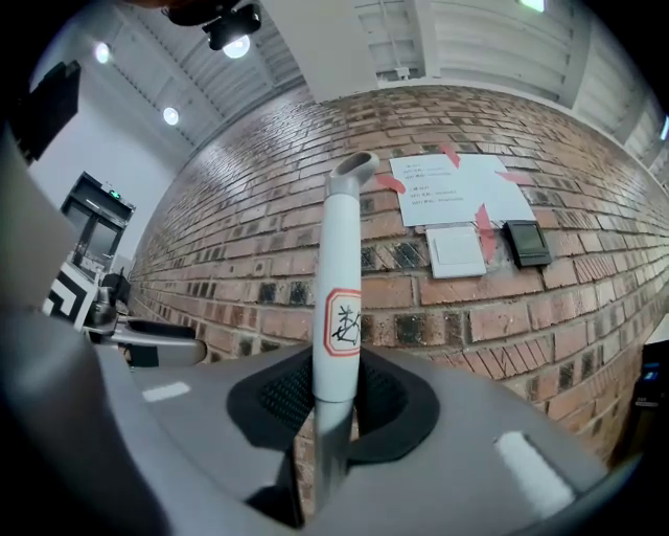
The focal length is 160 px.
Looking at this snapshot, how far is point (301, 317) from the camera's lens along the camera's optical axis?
0.277m

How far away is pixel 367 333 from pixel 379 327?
0.071ft

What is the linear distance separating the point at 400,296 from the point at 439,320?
6.8 cm

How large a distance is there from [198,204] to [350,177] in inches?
43.92

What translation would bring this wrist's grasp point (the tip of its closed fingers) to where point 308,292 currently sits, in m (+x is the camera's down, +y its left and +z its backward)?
(-0.005, 0.042, -0.184)

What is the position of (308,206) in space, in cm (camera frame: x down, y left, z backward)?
(-14.7, 6.4, -37.3)

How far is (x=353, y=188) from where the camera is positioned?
4.17 inches

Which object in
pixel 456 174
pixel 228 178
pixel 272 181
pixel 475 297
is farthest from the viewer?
pixel 228 178

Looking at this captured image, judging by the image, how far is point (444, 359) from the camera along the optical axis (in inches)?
7.08

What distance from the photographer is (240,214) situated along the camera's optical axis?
48.3cm

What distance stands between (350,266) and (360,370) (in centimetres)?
6.5

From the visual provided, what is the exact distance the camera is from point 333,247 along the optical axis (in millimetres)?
97

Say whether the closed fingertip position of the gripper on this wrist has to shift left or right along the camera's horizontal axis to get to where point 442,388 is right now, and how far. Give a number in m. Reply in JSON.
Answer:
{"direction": "right", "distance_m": 0.053}

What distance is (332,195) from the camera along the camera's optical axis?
105mm

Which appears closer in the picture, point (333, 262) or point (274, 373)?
point (274, 373)

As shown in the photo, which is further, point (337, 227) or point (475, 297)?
point (475, 297)

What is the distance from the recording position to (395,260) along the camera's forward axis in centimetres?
25.6

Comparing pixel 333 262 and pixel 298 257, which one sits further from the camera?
pixel 298 257

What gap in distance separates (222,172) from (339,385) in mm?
1227

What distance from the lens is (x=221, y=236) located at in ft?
1.589

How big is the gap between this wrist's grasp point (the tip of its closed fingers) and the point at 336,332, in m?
0.028

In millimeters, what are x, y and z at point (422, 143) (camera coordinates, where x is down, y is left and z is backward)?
(-330, -236, -332)

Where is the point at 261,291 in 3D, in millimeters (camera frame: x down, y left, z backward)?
(55, 161, -330)

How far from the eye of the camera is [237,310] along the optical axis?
336mm

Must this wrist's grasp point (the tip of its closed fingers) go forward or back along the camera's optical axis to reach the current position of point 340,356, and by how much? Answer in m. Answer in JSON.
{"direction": "back", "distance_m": 0.024}

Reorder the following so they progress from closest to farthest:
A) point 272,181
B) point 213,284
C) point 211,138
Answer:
point 213,284
point 272,181
point 211,138

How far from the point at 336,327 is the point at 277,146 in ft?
2.754
